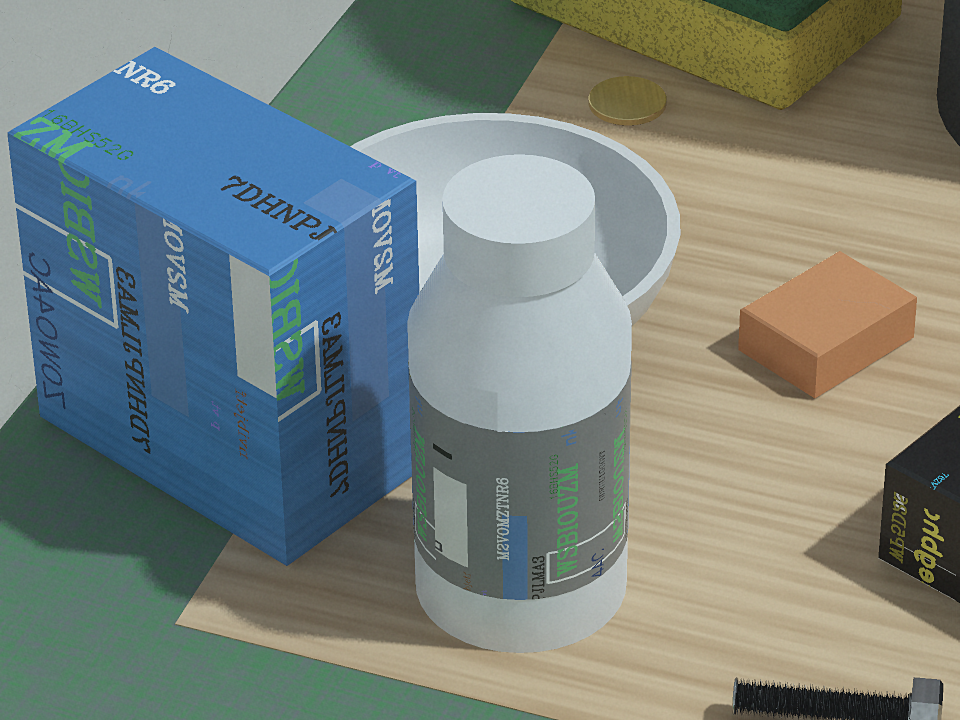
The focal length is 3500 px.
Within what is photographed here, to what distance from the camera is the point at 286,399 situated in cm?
72.7

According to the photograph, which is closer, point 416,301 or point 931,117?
point 416,301

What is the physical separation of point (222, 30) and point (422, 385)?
190.1cm

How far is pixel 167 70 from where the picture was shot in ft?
2.50

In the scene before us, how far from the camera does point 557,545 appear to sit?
71.5 cm

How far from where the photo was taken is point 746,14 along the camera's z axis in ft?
2.87

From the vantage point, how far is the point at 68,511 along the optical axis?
77.0 cm

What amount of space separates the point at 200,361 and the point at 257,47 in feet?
6.04

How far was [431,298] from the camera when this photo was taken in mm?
697

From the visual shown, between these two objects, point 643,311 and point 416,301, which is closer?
point 416,301

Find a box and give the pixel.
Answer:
[219, 299]

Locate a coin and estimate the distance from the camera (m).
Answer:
(627, 100), 0.889 m

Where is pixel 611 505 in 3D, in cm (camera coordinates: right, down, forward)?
(2.7, 3.0, 71.9)

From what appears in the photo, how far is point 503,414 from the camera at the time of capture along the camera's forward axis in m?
0.69

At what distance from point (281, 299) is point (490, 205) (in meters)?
0.05

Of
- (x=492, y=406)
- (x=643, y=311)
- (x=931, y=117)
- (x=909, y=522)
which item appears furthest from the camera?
(x=931, y=117)

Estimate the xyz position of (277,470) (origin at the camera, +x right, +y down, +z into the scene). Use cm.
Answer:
(-4.3, 2.3, 73.7)

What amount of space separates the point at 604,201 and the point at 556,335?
146mm

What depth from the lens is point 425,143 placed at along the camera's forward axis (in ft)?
2.74
